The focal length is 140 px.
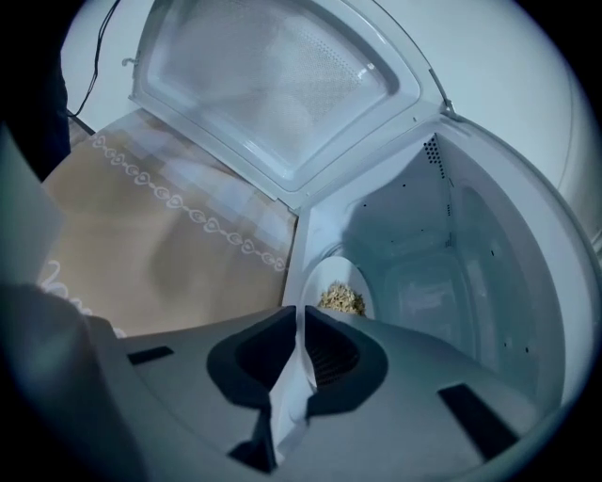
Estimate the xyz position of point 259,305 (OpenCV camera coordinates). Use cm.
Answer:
(-5.0, 7.9, 15.5)

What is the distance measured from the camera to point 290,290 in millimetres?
154

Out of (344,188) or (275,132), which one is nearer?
(275,132)

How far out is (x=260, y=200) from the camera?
0.20 meters

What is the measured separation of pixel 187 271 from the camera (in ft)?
0.39

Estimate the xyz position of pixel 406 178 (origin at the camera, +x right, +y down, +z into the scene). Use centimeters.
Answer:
(13.7, -7.9, 15.1)

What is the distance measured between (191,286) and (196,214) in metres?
0.08

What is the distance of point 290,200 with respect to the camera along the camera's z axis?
0.21m

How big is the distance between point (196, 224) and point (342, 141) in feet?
0.60

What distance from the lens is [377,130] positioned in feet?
0.37

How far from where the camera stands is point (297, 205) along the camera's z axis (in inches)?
8.40

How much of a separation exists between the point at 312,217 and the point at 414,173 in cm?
14.6

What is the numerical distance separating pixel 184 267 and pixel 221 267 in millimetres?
38

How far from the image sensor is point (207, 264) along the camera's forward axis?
5.21 inches

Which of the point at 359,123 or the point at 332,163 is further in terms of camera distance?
the point at 332,163

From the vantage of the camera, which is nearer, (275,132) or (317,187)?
(275,132)

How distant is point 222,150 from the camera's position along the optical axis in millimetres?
158
